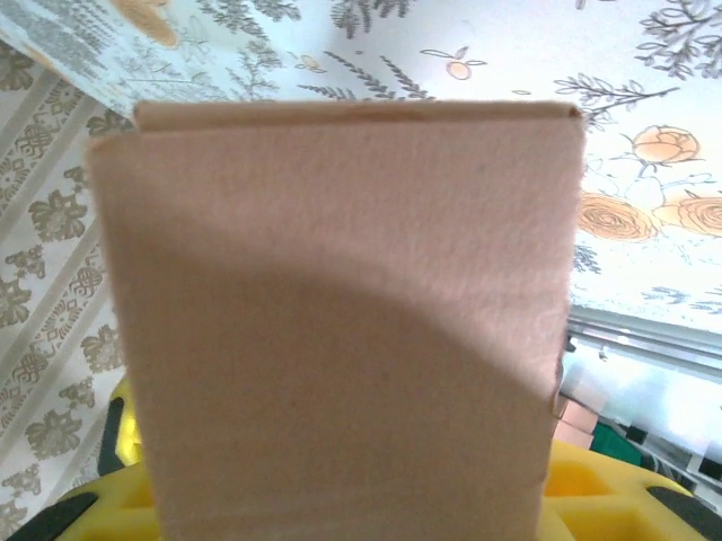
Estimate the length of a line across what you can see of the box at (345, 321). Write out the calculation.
Actual size: about 5.0 cm
Endpoints: (119, 321), (566, 321)
Apparent size = 566 - 119 = 447 px
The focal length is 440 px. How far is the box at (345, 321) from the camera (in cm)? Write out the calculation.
Distance from the camera = focal length * actual size / apparent size = 440 * 5.0 / 447 = 4.9 cm
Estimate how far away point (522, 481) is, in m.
0.054
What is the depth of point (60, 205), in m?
0.591
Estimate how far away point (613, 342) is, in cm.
35.2
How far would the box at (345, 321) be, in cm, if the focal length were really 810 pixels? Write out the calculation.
Distance from the camera = focal length * actual size / apparent size = 810 * 5.0 / 447 = 9.1 cm
